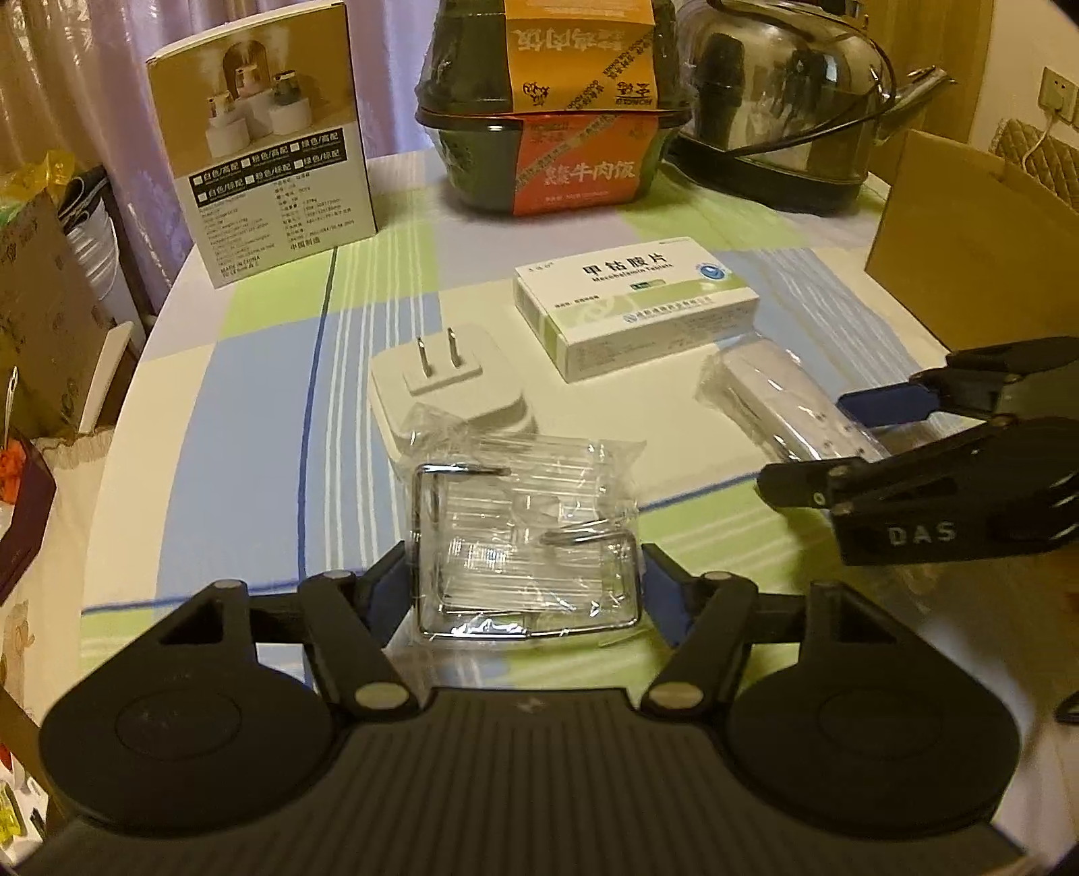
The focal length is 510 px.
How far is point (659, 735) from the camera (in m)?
0.052
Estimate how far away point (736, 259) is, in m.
0.321
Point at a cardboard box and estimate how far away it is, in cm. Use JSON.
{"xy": [601, 311], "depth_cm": 23.9}
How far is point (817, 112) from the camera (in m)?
0.319
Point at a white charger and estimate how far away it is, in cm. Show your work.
Pixel: (455, 372)
Edge pixels: (383, 413), (515, 372)
Apparent span = sqrt((515 - 383)^2 + (413 - 372)^2) = 138 px
Real span ≈ 5.6 cm
Distance from the camera = focal length * real span / apparent span = 510 * 5.6 / 138 = 20.7 cm
